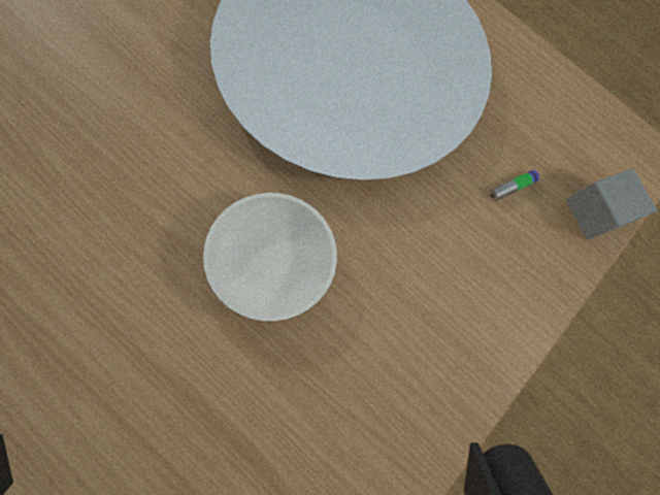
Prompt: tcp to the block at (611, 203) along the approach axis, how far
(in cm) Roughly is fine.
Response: 26 cm

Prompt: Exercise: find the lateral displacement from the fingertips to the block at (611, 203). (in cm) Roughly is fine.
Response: right 24 cm

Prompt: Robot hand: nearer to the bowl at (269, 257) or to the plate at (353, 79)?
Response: the bowl

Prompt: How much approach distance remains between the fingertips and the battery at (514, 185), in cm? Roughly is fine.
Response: 29 cm

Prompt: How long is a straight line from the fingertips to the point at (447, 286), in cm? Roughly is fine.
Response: 28 cm

